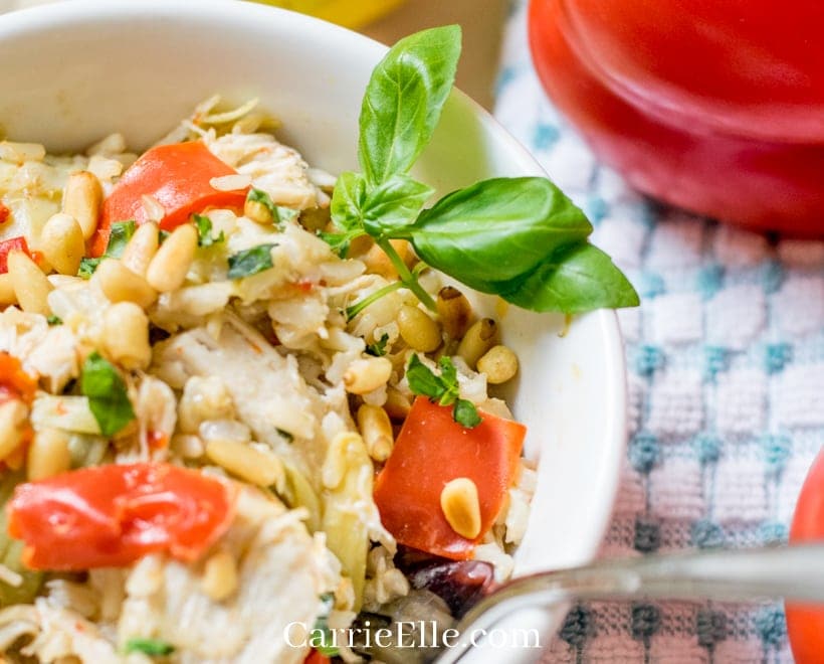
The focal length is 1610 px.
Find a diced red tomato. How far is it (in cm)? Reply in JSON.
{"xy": [119, 515], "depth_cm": 23.7}
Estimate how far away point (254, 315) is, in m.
0.267
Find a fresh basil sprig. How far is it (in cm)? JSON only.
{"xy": [466, 219], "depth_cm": 27.1}
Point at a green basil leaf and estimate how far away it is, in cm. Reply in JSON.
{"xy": [495, 229], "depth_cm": 26.7}
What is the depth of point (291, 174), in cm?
29.5
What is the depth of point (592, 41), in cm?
31.4
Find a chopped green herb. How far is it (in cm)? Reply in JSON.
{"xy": [106, 394], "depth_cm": 24.6}
